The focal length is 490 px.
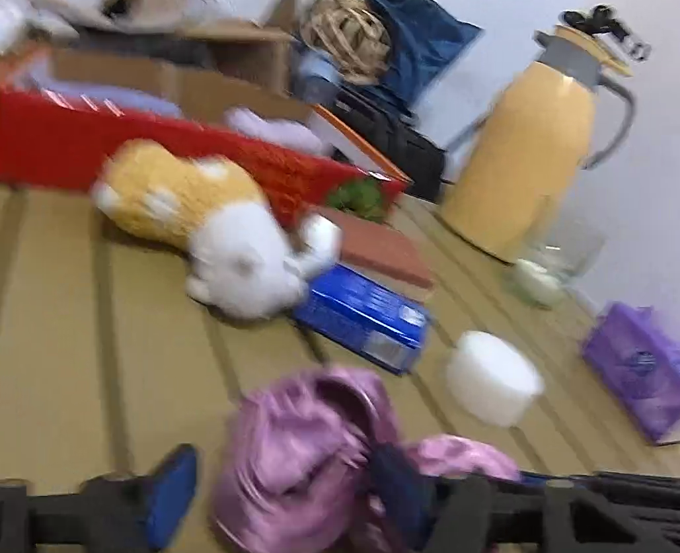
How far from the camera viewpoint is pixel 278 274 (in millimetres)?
262

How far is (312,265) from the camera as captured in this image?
0.921ft

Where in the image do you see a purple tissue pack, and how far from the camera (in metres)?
[647, 375], 0.386 metres

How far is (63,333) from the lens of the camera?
0.645 feet

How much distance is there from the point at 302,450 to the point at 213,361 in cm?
10.1

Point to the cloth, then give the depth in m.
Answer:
(303,454), 0.143 m

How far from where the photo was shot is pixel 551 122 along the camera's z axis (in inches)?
20.67

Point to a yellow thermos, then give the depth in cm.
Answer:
(523, 155), 54.7 cm

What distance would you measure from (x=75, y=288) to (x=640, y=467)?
0.421m

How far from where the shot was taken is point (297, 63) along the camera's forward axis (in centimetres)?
75.6

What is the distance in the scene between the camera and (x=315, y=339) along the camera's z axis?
0.934 ft

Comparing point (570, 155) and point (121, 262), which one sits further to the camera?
point (570, 155)

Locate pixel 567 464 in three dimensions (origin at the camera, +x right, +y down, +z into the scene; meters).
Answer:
(0.154, 0.118, 0.285)

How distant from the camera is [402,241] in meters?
0.389

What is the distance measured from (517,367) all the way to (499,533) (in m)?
0.219

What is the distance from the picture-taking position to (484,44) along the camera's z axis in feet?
4.058

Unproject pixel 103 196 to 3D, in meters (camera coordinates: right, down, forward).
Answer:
(-0.132, -0.049, 0.255)

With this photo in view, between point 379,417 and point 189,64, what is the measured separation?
19.68 inches

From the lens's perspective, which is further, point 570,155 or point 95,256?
point 570,155

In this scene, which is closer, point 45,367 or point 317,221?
point 45,367
